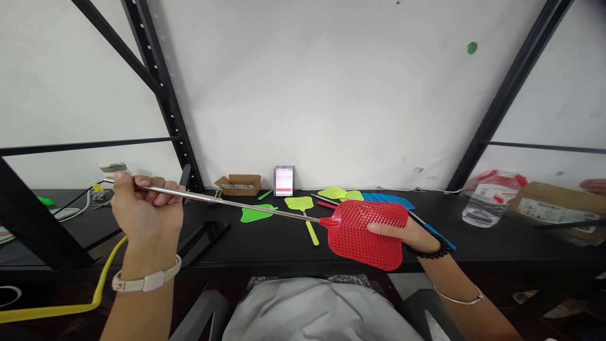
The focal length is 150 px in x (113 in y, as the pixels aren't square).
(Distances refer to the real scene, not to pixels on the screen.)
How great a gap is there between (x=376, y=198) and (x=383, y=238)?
17.72 inches

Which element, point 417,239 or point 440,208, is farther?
point 440,208

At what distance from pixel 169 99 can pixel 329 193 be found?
2.291 ft

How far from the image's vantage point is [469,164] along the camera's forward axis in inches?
25.63

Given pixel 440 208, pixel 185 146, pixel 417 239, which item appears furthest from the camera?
pixel 440 208

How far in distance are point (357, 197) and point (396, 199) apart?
0.154 m

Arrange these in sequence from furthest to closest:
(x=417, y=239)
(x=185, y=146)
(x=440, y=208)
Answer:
(x=440, y=208), (x=185, y=146), (x=417, y=239)

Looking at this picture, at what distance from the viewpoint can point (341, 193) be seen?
2.044 ft

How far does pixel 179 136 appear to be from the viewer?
542 mm

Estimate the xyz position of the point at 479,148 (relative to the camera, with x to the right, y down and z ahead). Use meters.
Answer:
(0.698, -0.122, 0.609)

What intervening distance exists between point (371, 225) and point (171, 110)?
0.710m

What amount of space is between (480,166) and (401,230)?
79.4 cm

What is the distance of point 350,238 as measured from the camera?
0.188 metres

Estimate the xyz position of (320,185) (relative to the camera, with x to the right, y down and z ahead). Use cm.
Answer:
(6.4, 9.1, 69.1)

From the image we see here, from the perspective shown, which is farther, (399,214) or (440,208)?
(440,208)

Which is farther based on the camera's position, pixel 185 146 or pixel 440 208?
pixel 440 208

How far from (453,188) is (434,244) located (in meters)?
0.725

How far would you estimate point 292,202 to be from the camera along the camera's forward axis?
55.5 cm

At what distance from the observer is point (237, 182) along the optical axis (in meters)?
0.681

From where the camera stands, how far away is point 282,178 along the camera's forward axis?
0.647 meters

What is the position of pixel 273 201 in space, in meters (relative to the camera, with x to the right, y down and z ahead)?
(-0.123, 0.154, 0.567)

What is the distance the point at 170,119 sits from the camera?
522mm

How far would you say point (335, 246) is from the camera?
184 mm
